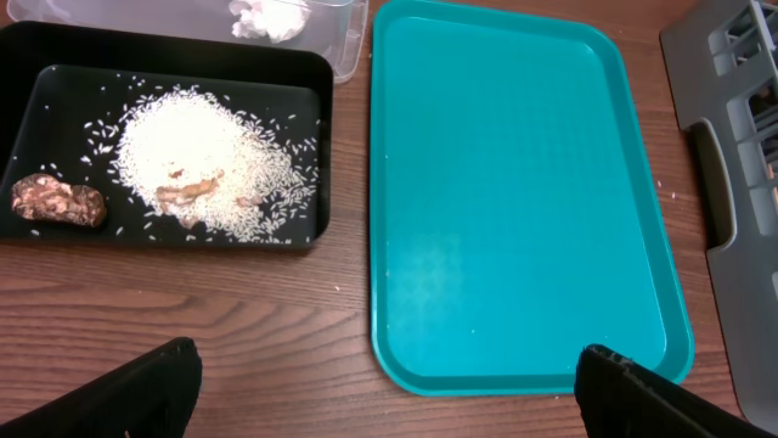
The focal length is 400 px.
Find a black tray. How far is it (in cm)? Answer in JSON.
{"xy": [66, 61], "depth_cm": 35.1}
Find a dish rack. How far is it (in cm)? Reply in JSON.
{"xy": [720, 43], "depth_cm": 44.6}
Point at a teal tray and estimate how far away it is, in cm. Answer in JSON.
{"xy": [523, 269], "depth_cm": 37.4}
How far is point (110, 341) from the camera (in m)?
0.29
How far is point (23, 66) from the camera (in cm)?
33.3
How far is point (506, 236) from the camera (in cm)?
38.2
